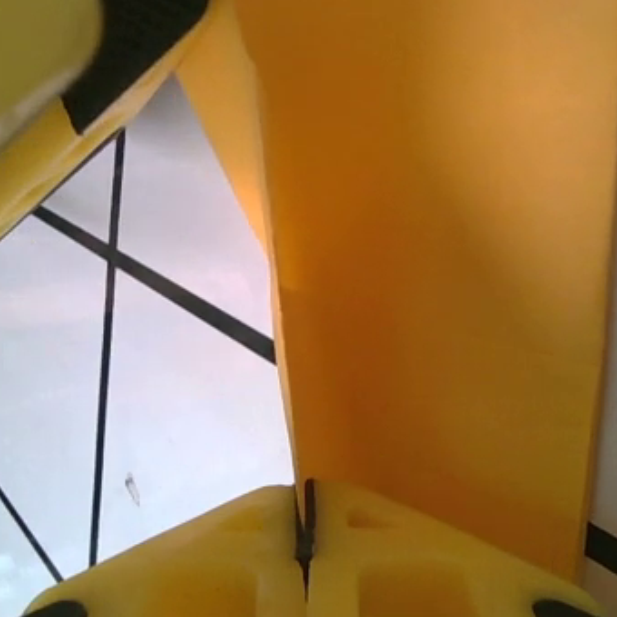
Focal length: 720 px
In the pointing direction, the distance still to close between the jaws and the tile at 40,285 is 101 millimeters.
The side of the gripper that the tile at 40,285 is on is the left.
